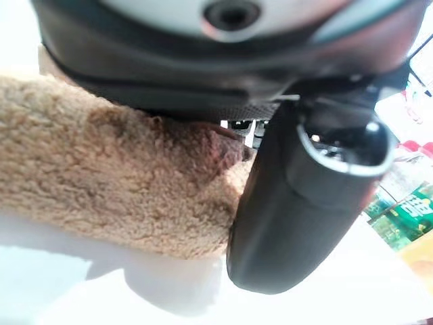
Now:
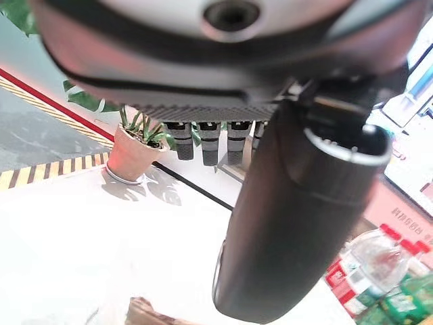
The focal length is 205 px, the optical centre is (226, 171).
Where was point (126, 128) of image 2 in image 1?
hidden
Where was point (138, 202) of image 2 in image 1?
hidden
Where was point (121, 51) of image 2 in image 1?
on the gripper
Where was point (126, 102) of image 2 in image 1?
on the gripper
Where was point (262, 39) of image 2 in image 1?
on the gripper
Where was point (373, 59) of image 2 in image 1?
on the gripper
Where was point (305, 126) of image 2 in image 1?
on the gripper
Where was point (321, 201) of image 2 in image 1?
on the gripper
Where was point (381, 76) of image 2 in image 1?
on the gripper
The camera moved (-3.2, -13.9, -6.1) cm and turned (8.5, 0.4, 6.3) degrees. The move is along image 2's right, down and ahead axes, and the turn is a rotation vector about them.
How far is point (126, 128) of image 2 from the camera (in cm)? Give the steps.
Same point in image 1: hidden, so can't triangulate
Depth: about 103.9 cm
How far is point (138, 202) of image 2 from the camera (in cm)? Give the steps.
Same point in image 1: hidden, so can't triangulate
Depth: about 101.6 cm
